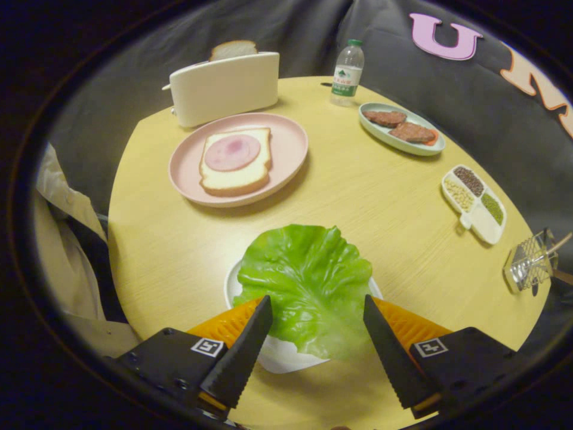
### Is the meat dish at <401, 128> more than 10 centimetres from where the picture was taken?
yes

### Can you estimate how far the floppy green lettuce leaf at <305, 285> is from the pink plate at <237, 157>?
Estimated: 20.3 centimetres.

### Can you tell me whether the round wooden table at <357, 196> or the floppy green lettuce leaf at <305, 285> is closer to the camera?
Going with the floppy green lettuce leaf.

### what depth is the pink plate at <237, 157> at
25.2 centimetres, roughly.

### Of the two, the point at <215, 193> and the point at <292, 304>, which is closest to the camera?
The point at <292, 304> is closest.

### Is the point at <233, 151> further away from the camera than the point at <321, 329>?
yes

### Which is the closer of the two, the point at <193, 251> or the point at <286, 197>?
The point at <193, 251>, by the look of it.

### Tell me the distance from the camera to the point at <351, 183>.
Estimated at 27.3 centimetres.

